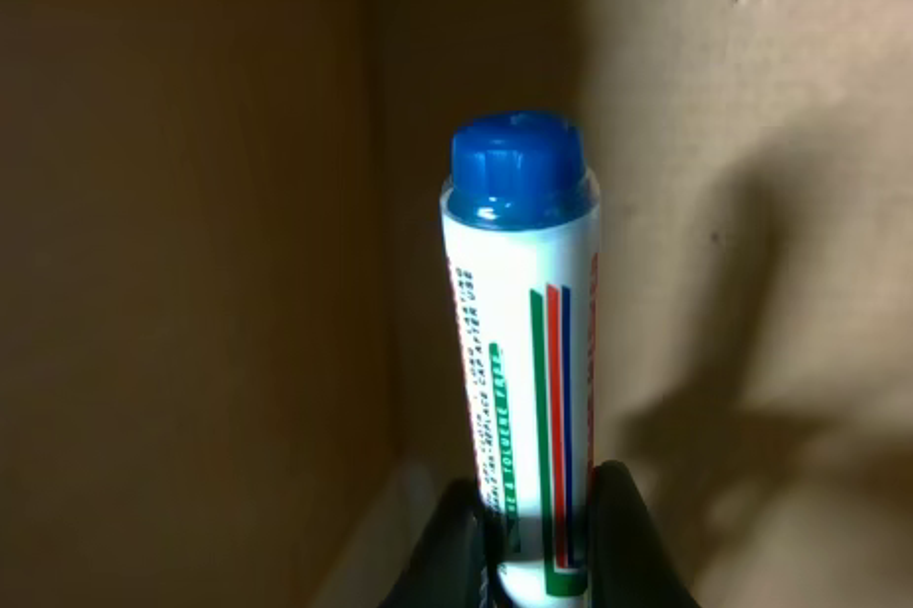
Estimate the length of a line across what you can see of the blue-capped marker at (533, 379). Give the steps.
Actual size ≈ 1.3 cm
Opposite edges: (466, 379), (592, 379)
Size in pixels = 592 - 466 = 126 px
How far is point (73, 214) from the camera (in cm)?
6.9
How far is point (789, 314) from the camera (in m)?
0.12
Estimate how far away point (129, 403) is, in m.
0.08
